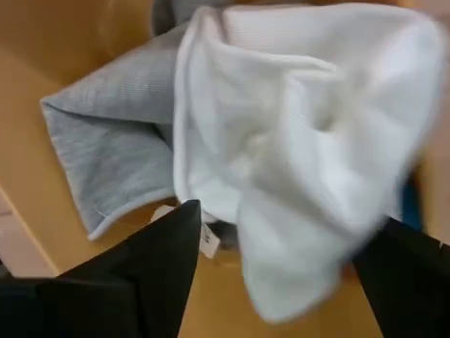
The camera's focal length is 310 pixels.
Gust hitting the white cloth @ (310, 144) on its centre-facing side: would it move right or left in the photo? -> right
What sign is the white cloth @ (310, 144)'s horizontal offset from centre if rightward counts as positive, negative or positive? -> positive
